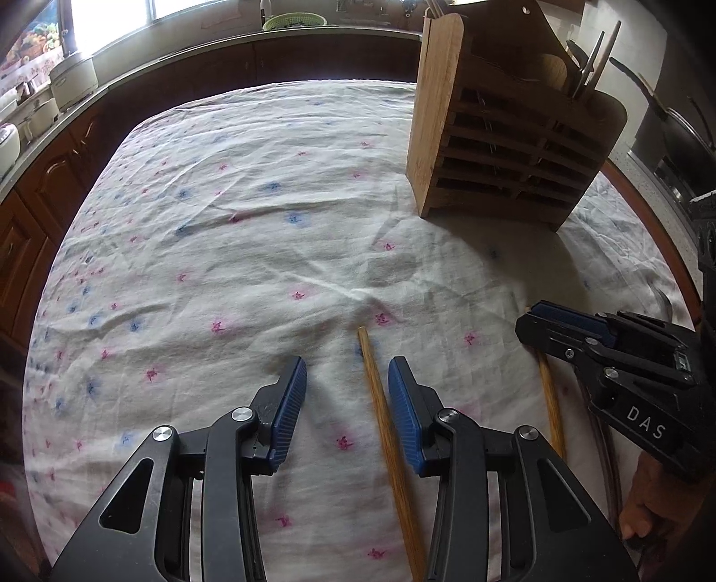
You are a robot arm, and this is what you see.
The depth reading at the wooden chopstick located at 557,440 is 10.2cm.
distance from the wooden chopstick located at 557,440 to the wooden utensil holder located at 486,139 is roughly 17.6cm
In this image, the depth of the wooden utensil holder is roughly 12.7cm.
